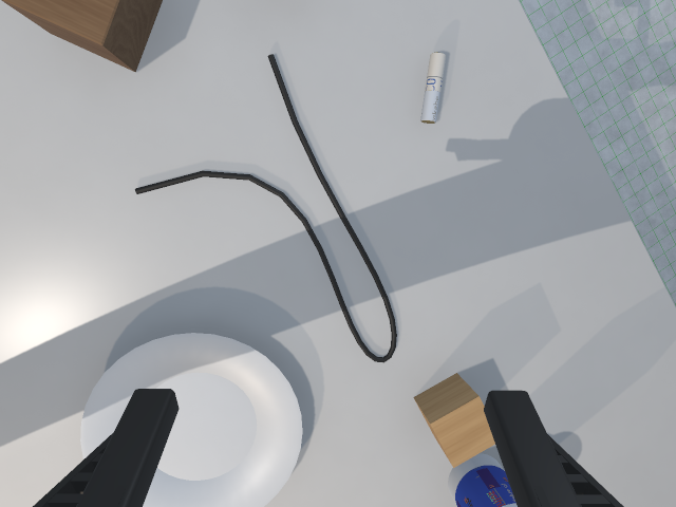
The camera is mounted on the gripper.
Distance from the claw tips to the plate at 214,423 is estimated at 24 cm.
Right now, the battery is 25 cm from the gripper tips.
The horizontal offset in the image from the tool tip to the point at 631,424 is 24 cm to the right.
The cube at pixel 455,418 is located 23 cm from the end effector's fingertips.
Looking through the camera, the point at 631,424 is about 36 cm away.
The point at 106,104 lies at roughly 27 cm from the camera.
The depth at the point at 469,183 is 31 cm.
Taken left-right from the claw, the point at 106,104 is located 14 cm to the left.
